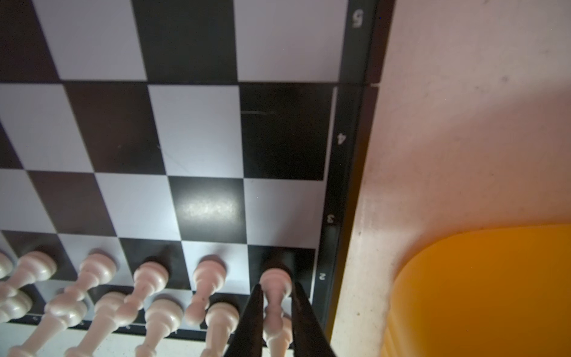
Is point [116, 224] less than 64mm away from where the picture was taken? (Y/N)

N

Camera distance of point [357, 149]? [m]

0.076

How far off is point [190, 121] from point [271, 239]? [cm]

5.7

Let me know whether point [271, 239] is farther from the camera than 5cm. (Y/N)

Y

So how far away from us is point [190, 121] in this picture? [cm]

7.3

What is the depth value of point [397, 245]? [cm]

11.2

